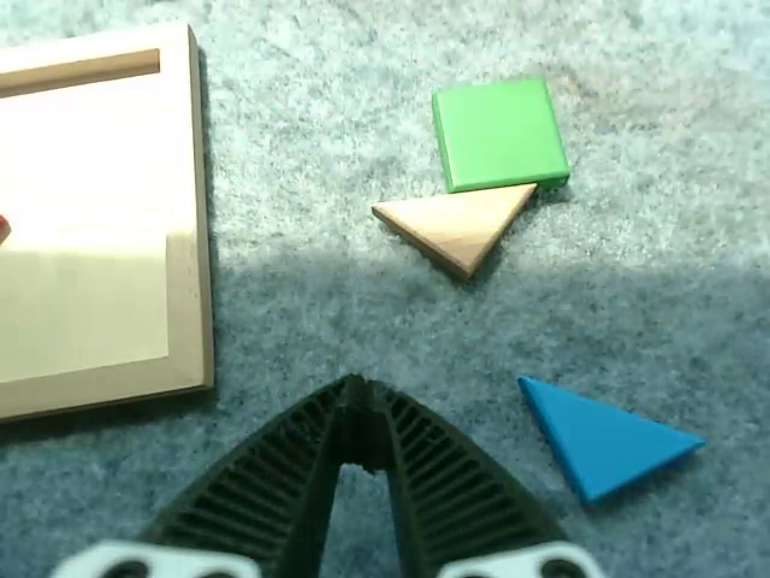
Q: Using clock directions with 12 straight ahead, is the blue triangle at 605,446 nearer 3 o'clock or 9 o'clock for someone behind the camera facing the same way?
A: 3 o'clock
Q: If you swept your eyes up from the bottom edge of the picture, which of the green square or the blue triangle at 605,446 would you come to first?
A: the blue triangle
